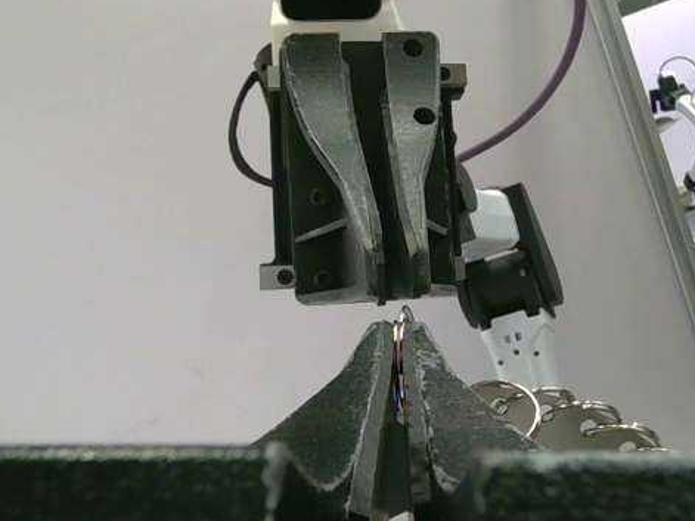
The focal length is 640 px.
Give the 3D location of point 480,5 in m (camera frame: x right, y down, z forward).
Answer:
(0.154, -0.294, 0.723)

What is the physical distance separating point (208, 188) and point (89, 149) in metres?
0.157

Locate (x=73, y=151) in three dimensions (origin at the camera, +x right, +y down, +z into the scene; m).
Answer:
(-0.340, -0.136, 0.831)

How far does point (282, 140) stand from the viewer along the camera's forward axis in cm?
24.7

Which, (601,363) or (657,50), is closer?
(601,363)

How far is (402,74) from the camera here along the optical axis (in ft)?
0.742

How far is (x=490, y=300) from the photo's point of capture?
1.922 feet

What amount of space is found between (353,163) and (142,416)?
0.756m

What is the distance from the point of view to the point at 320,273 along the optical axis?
0.225 meters

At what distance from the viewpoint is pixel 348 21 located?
0.261 m

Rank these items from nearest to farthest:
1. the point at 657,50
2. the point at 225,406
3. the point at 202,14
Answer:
1. the point at 202,14
2. the point at 225,406
3. the point at 657,50

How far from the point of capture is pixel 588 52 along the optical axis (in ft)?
2.328

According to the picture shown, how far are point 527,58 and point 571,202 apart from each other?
6.95 inches

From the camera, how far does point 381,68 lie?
0.243 metres

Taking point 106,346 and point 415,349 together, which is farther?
point 106,346

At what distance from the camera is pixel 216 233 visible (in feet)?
2.707

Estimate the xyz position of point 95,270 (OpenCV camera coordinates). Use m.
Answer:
(-0.320, 0.013, 0.851)

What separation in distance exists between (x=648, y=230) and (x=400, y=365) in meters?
0.714

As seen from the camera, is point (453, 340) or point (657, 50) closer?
point (453, 340)

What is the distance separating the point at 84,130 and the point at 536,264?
57.9 centimetres

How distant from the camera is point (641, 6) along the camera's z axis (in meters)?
2.439

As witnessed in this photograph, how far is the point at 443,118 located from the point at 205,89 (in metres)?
0.613

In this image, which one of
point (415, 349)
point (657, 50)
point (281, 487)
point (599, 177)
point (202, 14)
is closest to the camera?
point (281, 487)
